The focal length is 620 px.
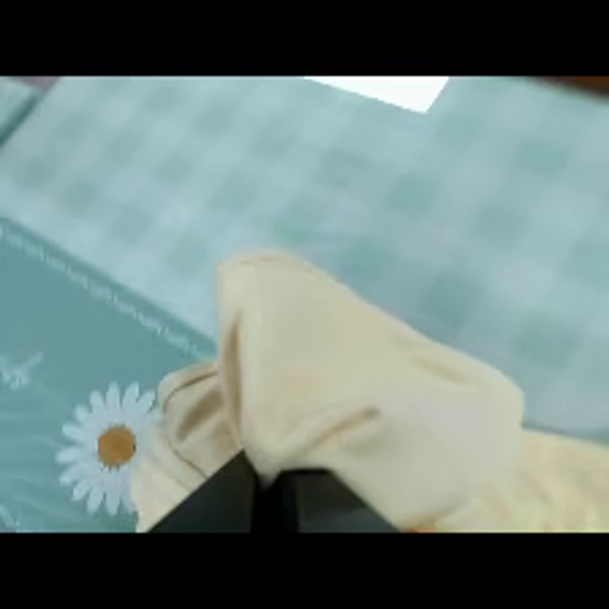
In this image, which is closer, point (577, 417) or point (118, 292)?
point (577, 417)

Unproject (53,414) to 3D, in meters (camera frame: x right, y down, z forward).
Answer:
(-0.206, 0.074, 0.608)

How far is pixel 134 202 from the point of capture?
0.679m

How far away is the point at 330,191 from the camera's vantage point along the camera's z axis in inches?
23.73

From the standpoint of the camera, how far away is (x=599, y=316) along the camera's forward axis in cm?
48.5

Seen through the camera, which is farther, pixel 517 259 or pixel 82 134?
pixel 82 134

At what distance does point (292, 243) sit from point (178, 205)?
5.62 inches

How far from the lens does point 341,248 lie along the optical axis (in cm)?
57.6

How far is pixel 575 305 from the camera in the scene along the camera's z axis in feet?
1.622

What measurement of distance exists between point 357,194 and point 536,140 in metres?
0.166

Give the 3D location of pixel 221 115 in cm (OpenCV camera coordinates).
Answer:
(-4.7, -24.2, 67.8)

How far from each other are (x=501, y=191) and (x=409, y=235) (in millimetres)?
89

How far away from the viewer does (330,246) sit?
580 millimetres

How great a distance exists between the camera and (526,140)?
1.867ft

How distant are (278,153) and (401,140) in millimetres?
123

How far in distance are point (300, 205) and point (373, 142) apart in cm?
9.3

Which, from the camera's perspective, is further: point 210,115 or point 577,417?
point 210,115

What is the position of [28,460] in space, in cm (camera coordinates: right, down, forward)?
(-22.6, 11.7, 59.7)

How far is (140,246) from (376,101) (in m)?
0.281

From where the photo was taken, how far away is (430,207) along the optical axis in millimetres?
566

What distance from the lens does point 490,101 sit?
580 millimetres
